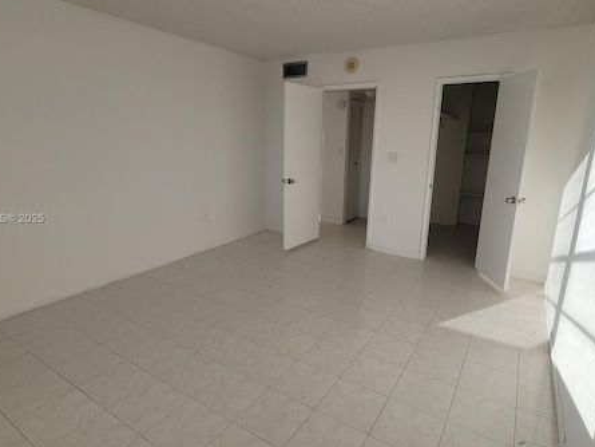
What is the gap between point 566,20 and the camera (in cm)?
287

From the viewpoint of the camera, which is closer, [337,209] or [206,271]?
[206,271]

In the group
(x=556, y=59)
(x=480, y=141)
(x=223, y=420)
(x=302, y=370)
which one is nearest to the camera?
(x=223, y=420)

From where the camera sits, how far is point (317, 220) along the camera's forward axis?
4.87 m

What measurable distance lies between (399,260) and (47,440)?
3.51m

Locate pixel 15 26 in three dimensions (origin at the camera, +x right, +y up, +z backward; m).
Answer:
(-2.07, 1.45, -2.48)

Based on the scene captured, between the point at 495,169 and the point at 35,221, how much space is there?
421 cm

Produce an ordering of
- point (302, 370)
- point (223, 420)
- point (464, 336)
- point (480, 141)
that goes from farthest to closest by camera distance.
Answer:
point (480, 141), point (464, 336), point (302, 370), point (223, 420)

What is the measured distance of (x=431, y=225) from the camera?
5.77 metres

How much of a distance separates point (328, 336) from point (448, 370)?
32.1 inches

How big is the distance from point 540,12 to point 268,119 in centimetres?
332

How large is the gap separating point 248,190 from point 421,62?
9.01 ft

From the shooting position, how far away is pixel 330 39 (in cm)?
362

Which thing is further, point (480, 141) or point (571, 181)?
point (480, 141)

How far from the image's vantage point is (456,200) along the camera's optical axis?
18.5 feet

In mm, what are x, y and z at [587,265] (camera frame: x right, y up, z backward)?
(1453, -210, -1673)

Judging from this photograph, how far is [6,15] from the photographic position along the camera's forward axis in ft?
7.98

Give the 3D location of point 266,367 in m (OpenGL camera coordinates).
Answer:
(-0.19, -0.90, -2.14)

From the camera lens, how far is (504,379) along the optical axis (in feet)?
6.72

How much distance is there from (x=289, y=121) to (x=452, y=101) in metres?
2.99

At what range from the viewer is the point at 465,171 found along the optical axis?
19.0 ft

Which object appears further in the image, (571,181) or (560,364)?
(571,181)

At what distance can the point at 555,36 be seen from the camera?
305cm
